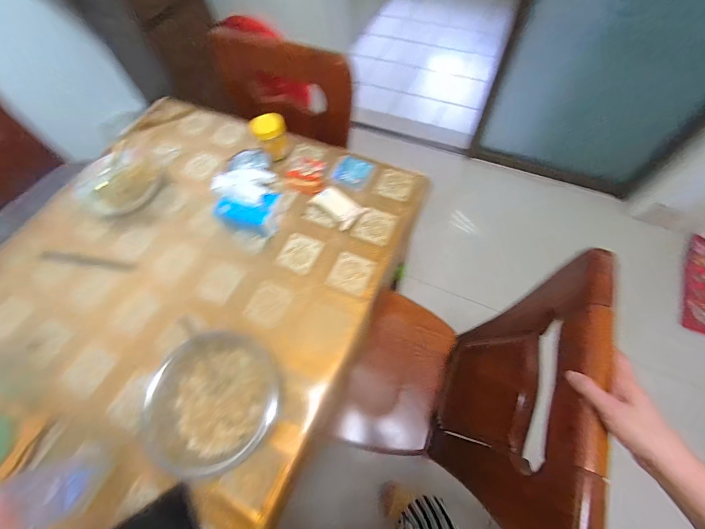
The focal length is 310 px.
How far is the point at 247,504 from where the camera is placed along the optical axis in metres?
0.464

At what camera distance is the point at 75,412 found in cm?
53.8

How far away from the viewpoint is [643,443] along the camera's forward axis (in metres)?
0.303

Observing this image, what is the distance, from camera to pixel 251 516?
1.507 feet

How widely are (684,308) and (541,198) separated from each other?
0.788 metres

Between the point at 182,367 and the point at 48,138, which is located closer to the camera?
the point at 182,367

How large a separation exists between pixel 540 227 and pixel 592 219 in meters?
0.261

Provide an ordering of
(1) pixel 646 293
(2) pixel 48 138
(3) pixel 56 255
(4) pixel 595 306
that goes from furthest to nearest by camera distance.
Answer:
(1) pixel 646 293
(2) pixel 48 138
(3) pixel 56 255
(4) pixel 595 306

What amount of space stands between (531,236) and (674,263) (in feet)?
2.035

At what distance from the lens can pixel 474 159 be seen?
1.848m

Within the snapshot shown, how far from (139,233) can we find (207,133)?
33.3 cm

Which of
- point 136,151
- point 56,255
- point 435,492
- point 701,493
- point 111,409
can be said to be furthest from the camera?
point 435,492

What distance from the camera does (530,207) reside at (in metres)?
1.801

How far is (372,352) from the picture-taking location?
2.875ft

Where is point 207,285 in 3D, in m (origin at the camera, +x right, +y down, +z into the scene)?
(-0.287, 0.041, 0.611)

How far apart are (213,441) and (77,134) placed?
5.576ft

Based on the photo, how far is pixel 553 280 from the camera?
546 millimetres

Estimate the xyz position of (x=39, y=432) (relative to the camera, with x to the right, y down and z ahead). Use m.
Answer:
(-0.522, 0.280, 0.514)

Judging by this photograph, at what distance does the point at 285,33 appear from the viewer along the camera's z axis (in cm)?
152.7

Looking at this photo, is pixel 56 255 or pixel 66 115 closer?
pixel 56 255

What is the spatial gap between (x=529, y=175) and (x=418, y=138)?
688 mm

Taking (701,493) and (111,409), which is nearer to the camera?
(701,493)

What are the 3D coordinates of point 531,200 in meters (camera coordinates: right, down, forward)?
(1.033, -0.368, 1.778)
